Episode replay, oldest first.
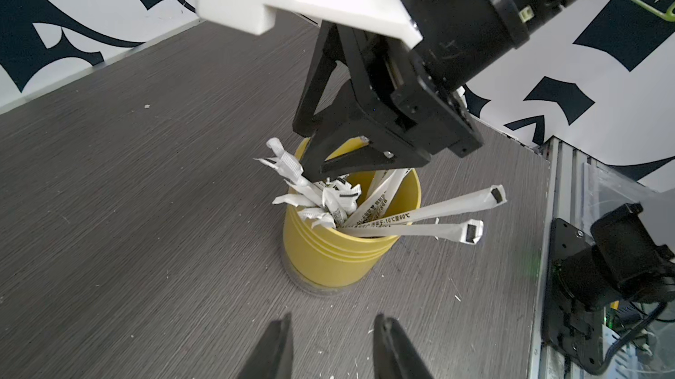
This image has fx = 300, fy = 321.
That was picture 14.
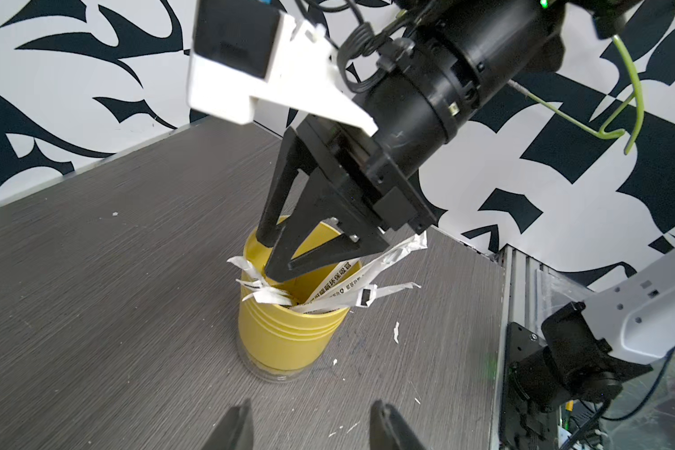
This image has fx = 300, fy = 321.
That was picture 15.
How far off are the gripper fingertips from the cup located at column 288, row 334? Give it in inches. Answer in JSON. {"value_in": 6.8}
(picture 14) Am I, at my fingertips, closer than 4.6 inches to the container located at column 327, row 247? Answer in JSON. {"value": false}
